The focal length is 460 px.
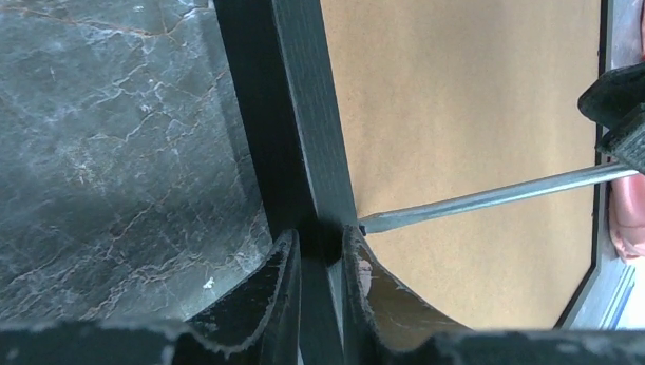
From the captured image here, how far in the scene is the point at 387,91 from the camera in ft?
0.58

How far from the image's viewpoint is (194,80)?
13.1 centimetres

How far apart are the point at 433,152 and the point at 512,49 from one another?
10.4 cm

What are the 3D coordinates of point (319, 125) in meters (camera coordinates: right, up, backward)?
(-0.001, 0.017, -0.139)

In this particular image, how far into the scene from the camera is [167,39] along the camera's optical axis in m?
0.12

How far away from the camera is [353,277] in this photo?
0.10 m

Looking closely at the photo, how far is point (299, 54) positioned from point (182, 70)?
33 mm

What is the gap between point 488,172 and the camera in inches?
9.85

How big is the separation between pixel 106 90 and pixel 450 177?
157 millimetres

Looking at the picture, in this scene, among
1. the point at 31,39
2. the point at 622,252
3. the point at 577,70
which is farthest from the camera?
the point at 622,252

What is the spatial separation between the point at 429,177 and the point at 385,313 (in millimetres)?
132

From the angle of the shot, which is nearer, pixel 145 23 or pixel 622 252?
pixel 145 23

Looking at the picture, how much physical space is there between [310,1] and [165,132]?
5.6 cm

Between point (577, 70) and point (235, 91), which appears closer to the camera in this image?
point (235, 91)

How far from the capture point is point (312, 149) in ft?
0.45

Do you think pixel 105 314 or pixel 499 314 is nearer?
pixel 105 314

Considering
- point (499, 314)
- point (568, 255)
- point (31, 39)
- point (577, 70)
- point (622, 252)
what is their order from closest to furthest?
point (31, 39), point (499, 314), point (577, 70), point (568, 255), point (622, 252)

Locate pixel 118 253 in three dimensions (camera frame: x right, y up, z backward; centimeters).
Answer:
(-5.4, -1.9, -12.2)

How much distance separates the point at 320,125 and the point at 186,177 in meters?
0.04

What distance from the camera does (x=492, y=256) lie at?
0.27 meters

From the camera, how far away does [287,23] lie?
126mm

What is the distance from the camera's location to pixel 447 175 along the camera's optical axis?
21.6cm

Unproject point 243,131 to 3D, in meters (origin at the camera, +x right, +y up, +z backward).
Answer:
(-0.025, 0.016, -0.145)
